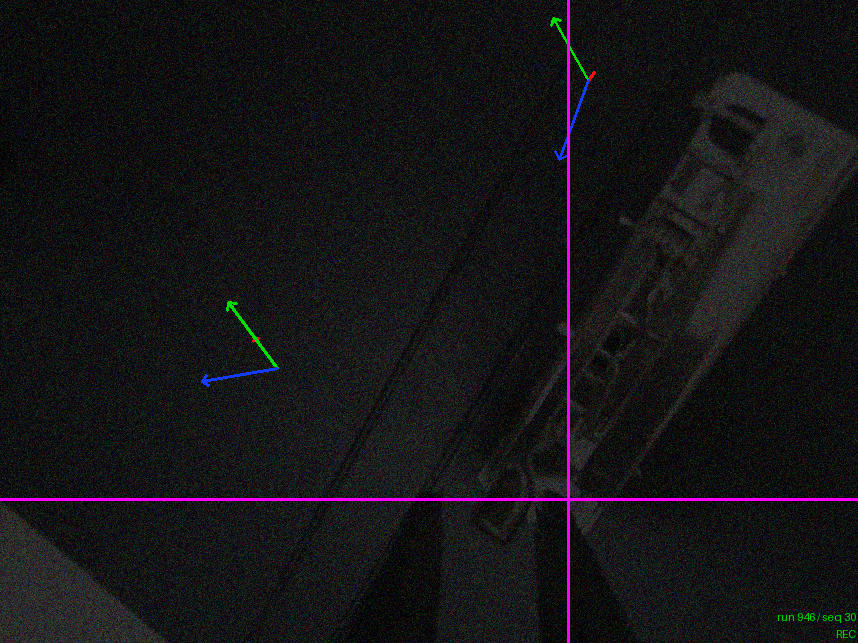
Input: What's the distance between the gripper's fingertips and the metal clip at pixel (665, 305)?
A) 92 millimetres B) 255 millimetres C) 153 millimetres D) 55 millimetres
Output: D)
